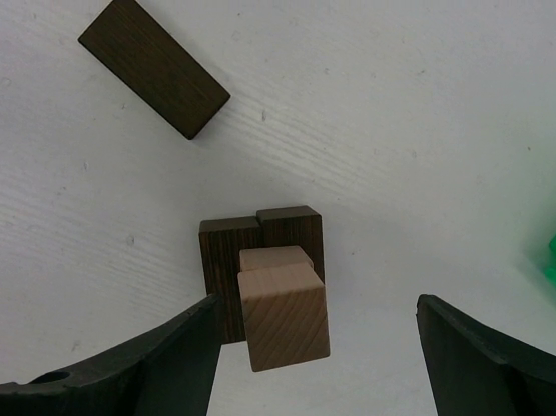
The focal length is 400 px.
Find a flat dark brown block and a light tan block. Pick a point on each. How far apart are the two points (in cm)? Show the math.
Flat dark brown block: pixel (153, 67), depth ≈ 17.2 cm
Light tan block: pixel (286, 318), depth ≈ 14.0 cm
Gap in the image plane ≈ 12.2 cm
Depth gap = 17.2 − 14.0 = 3.2 cm
Total distance = √(gap in the image plane² + depth gap²) = √(12.2² + 3.2²) = 12.6 cm
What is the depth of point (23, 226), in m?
0.188
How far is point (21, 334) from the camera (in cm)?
19.9
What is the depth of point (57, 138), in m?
0.182
